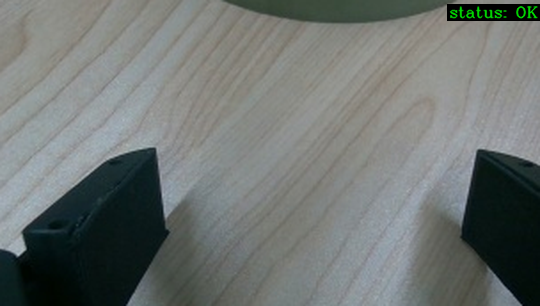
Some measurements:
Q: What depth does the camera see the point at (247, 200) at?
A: 10.5 centimetres.
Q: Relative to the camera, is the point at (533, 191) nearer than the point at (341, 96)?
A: Yes.
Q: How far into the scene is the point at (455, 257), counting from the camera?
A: 9.6 centimetres.
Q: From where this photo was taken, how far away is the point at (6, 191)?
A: 10.9 centimetres.
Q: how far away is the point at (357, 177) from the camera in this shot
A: 10.7 centimetres.
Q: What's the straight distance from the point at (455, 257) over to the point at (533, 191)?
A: 3.5 centimetres.
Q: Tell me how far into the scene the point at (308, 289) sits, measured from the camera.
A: 9.3 centimetres.
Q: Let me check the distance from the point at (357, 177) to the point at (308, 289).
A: 3.4 centimetres.
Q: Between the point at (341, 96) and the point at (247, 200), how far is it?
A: 4.4 centimetres.
